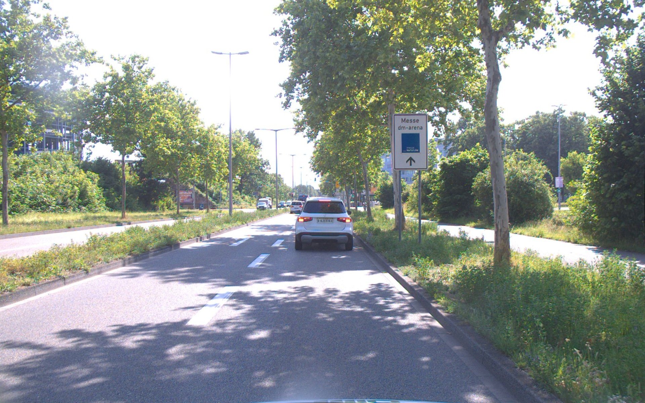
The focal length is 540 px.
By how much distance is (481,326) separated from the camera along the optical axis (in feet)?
18.5

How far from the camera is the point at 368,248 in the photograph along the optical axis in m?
17.4

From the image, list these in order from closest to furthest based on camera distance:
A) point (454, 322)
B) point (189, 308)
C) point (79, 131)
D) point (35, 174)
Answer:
point (454, 322) < point (189, 308) < point (79, 131) < point (35, 174)

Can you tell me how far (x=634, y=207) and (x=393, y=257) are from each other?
874cm

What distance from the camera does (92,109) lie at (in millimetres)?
38151

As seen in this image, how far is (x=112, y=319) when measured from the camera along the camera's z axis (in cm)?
693

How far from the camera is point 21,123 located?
84.1 ft

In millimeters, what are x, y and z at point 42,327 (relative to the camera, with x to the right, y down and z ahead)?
(-3385, 1467, 6426)

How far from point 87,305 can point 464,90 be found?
18849 mm

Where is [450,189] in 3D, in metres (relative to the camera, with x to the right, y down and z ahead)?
(9.18, -0.64, 40.55)

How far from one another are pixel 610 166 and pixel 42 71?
75.9ft

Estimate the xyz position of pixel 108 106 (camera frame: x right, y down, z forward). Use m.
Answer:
(-15.47, -6.18, 38.23)

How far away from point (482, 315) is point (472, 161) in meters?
34.7

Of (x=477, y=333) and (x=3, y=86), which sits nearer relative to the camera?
(x=477, y=333)

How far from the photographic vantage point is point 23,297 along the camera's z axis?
8185 millimetres

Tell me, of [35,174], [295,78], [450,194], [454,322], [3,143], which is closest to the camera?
[454,322]

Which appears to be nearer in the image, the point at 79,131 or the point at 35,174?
the point at 79,131

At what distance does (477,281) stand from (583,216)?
15.5 meters

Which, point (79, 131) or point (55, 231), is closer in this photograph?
point (55, 231)

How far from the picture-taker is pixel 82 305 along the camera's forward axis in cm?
785

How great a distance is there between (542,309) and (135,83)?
36.9 meters

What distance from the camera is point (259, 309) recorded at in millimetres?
7644

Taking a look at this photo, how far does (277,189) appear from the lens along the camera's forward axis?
222 feet
